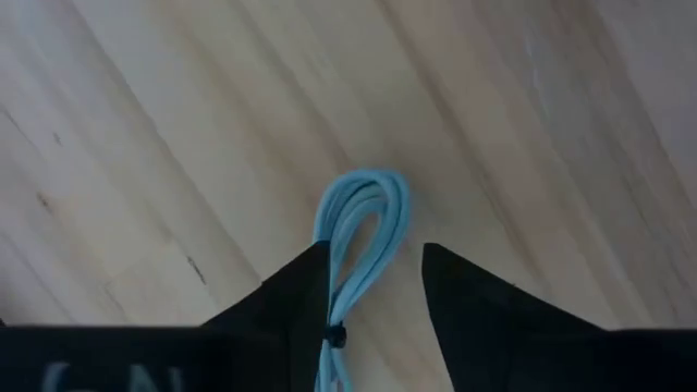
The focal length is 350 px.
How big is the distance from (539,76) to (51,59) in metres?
0.171

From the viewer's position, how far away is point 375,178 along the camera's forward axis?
0.116 m

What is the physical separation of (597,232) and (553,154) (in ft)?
0.098

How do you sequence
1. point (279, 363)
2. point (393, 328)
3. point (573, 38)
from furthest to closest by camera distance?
point (393, 328), point (573, 38), point (279, 363)

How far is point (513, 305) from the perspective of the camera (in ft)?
0.218

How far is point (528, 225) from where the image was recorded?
4.58 inches

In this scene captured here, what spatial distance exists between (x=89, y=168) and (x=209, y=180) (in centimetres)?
5.1

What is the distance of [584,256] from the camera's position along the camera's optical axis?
0.379 ft

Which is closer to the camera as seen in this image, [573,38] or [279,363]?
[279,363]

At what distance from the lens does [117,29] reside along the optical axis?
124mm

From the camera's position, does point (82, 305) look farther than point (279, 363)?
Yes

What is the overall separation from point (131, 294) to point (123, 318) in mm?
13

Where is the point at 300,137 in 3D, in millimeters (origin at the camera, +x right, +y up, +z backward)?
(-18, 21, -122)

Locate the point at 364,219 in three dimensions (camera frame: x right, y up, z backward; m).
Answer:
(0.004, -0.007, -0.119)

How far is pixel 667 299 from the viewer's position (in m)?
0.114

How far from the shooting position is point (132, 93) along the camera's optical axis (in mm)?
128

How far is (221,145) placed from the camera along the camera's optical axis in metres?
0.127
